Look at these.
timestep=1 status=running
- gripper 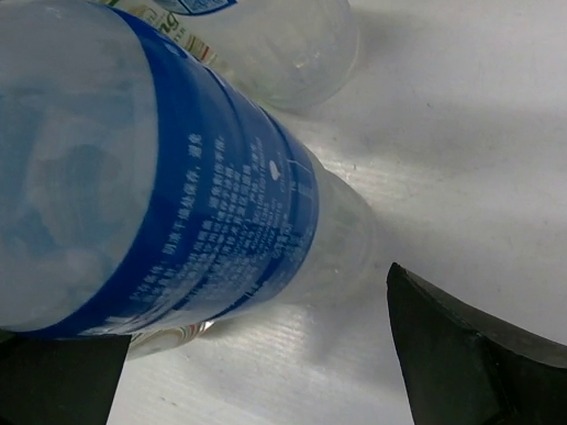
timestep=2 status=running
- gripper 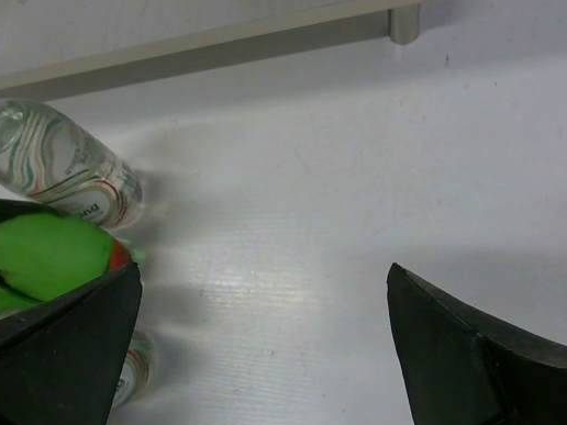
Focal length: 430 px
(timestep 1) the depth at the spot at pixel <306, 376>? 21.5 cm
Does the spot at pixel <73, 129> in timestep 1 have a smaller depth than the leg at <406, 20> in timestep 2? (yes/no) yes
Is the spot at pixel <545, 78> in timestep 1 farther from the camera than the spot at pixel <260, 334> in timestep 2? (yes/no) no
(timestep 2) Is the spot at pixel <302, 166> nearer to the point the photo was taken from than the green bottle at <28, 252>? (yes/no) no
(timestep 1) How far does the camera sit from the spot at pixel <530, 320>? 18.3 cm
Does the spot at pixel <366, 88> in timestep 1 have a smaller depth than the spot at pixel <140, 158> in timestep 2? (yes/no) yes
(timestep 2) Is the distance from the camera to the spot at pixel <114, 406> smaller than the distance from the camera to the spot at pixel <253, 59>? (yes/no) yes
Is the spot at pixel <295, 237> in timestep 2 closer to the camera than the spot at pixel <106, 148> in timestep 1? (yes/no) no
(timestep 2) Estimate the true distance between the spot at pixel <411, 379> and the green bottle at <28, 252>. 23.3 cm
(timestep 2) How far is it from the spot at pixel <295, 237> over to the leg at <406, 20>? 19.3 cm
